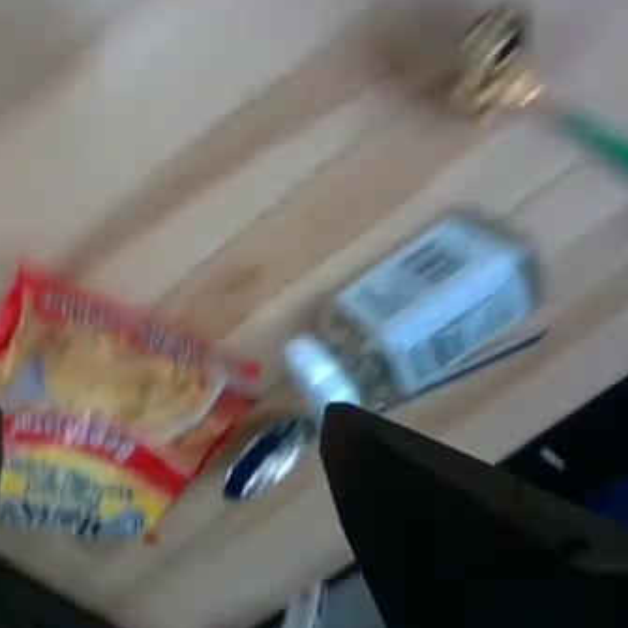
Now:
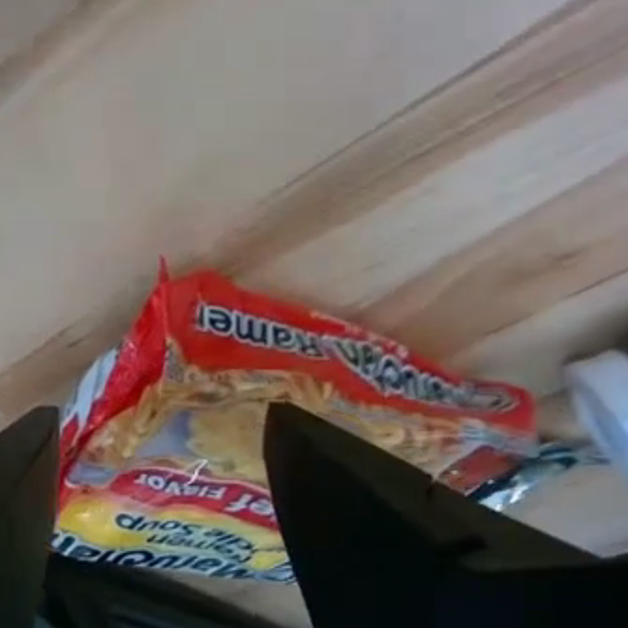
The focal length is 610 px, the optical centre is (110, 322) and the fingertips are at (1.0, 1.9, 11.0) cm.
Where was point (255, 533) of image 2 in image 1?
[98, 470]
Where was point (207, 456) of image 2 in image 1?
[57, 393]
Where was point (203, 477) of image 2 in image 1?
[56, 412]
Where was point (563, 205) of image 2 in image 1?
[244, 237]
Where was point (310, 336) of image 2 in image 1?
[118, 318]
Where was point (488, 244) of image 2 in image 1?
[212, 262]
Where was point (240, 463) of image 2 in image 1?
[78, 399]
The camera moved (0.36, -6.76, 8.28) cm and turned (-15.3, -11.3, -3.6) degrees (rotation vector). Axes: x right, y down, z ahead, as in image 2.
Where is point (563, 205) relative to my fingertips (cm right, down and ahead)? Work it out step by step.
In image 1: (244, 237)
Lens distortion: small
Without the rotation = (244, 237) rotated by (15.3, 11.3, 3.6) degrees = (407, 61)
Parallax in x = 407 − 563 = -156 px
Pixels from centre = 407 − 110 = 297 px
Depth = (focal length × move right − pixels from centre × move ahead) / parallax = (610 × 0.36 − 297 × 8.28) / (-156) = (219.6 − 2459.16) / (-156) = -2239.56 / (-156) = 14.4 cm
Right of the camera ≈ 10.9 cm
Down from the camera ≈ -2.8 cm
Offset = (right, down, depth) − fingertips = (10.9, -2.8, 14.4) − (1.0, 1.9, 11.0) = (9.9, -4.7, 3.4) cm
Between the fingers? no
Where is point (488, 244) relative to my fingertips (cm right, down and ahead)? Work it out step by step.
In image 1: (212, 262)
Lens distortion: small
Without the rotation = (212, 262) rotated by (15.3, 11.3, 3.6) degrees = (363, 91)
Parallax in y = 91 − 244 = -153 px
Pixels from centre = 91 − 322 = -231 px
Depth = (focal length × move down − pixels from centre × move ahead) / parallax = (610 × (-6.76) − (-231) × 8.28) / (-153) = (-4123.6 − (-1912.68)) / (-153) = -2210.92 / (-153) = 14.5 cm
Right of the camera = (x − centre x) × depth / focal length = (488 − 110) × 14.5 / 610 = 9.0 cm
Down from the camera = (y − centre y) × depth / focal length = (244 − 322) × 14.5 / 610 = -1.9 cm
Offset = (right, down, depth) − fingertips = (9.0, -1.9, 14.5) − (1.0, 1.9, 11.0) = (8.0, -3.8, 3.5) cm
Between the fingers? no
